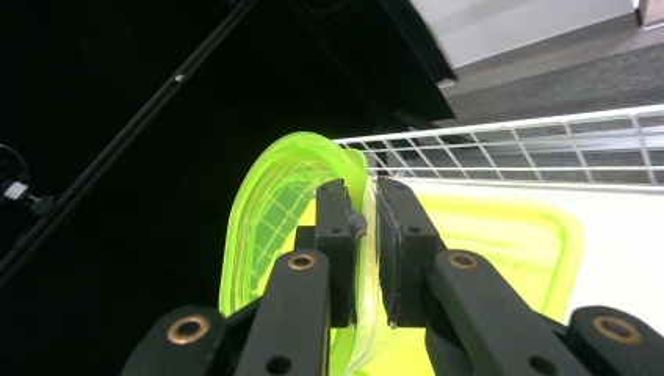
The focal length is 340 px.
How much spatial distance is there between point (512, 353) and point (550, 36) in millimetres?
1871

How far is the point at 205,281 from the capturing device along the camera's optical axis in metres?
1.20

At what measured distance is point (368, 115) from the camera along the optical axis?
1.52m

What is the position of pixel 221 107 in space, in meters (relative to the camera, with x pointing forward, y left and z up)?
(1.181, 0.381, 0.279)

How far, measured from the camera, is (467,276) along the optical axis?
2.70 inches

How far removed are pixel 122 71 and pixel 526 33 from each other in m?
1.64

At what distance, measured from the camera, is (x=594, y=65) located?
4.205 feet

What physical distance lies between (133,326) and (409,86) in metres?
1.33

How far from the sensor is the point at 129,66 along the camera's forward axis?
1.00 metres

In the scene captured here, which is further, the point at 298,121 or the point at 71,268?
the point at 298,121

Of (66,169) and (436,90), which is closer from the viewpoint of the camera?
(66,169)

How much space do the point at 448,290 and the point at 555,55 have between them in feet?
5.77

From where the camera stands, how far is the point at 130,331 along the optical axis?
1.06 meters

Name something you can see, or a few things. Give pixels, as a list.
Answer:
- green lid [273, 212]

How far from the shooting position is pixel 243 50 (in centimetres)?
121.5

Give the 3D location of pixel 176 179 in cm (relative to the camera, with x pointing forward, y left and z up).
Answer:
(110.6, 50.5, 2.6)

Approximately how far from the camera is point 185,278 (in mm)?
1156

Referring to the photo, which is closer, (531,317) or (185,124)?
(531,317)
